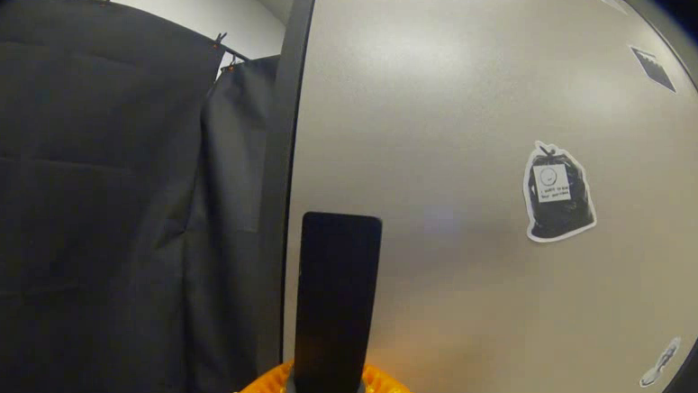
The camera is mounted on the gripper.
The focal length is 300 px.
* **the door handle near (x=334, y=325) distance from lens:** 3.9 inches.
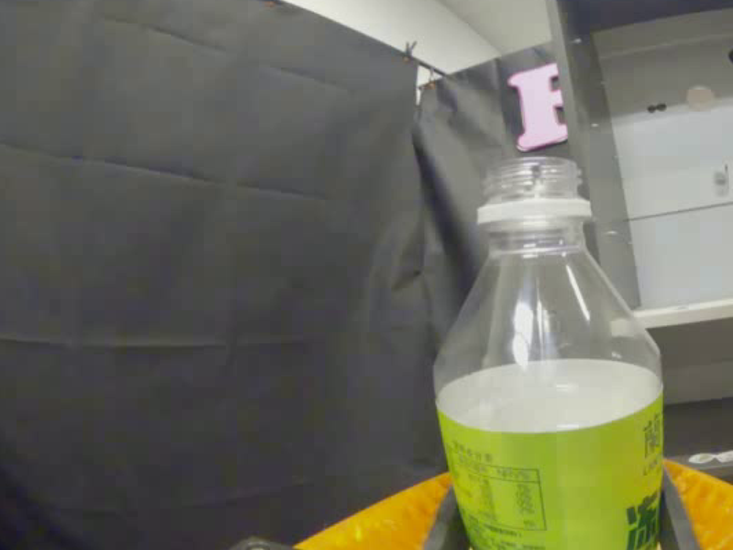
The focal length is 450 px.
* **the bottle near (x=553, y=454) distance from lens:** 3.3 inches.
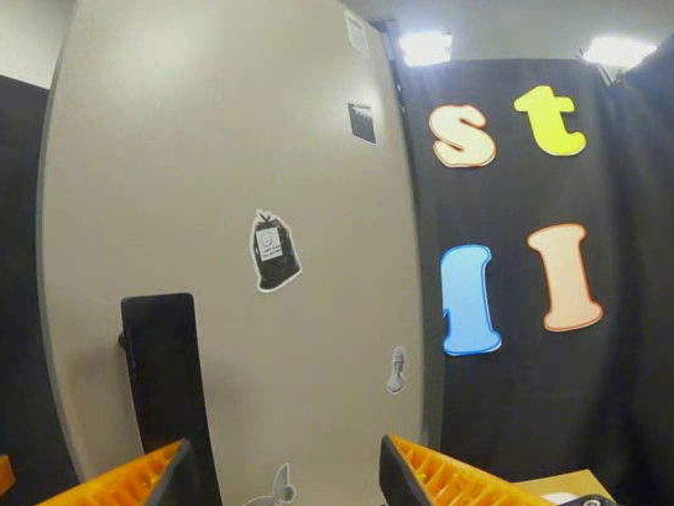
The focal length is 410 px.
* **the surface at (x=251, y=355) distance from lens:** 8.4 inches.
